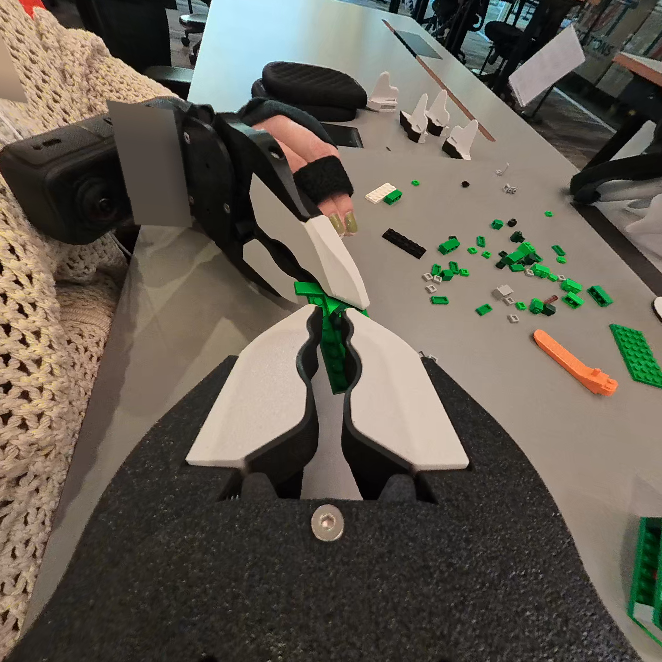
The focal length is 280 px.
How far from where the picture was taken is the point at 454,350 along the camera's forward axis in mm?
239

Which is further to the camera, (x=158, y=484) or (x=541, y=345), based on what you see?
(x=541, y=345)

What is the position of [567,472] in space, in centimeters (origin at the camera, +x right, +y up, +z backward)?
(16.8, -10.1, -19.8)

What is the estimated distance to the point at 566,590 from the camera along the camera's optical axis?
4.5 centimetres

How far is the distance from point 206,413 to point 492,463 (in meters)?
0.07

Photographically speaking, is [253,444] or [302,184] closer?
[253,444]

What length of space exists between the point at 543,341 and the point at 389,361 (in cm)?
23.7

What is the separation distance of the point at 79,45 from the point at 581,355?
1.713 ft

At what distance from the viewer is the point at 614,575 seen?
16.9 cm

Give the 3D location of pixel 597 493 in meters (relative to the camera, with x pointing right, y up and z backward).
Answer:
(0.186, -0.113, -0.194)

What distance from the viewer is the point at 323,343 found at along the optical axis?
14.1cm

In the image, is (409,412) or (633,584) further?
(633,584)

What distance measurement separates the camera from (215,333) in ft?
0.69

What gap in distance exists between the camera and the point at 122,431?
16.5cm

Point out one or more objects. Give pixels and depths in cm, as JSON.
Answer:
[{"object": "orange separator", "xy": [573, 362], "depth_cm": 24.7}, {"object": "grey counter", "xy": [497, 379], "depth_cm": 23.0}]

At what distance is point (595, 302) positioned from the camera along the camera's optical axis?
0.31m

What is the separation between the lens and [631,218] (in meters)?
0.43

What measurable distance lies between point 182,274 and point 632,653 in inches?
10.71
